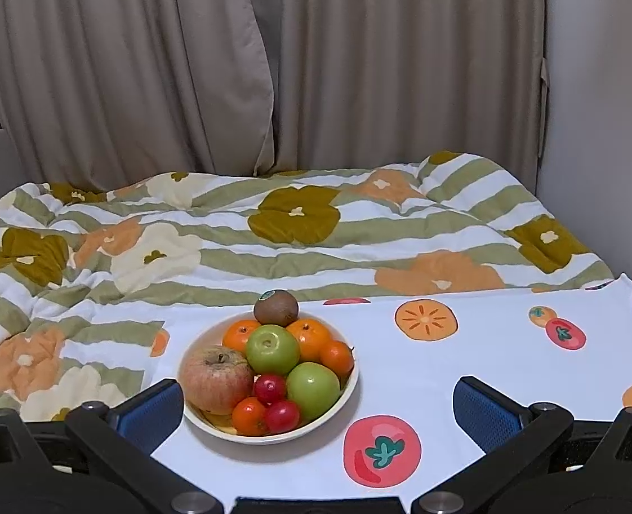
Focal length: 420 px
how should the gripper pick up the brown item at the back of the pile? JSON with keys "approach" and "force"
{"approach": "from above, fingers on either side", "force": "gentle"}
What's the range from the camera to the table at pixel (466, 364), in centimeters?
45.9
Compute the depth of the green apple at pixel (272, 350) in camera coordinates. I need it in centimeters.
39.6
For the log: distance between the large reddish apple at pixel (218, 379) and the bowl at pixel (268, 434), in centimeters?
7.1
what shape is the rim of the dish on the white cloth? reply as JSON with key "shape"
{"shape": "round"}
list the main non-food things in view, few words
curtains, bedding, white printed cloth, bowl, gripper fingers
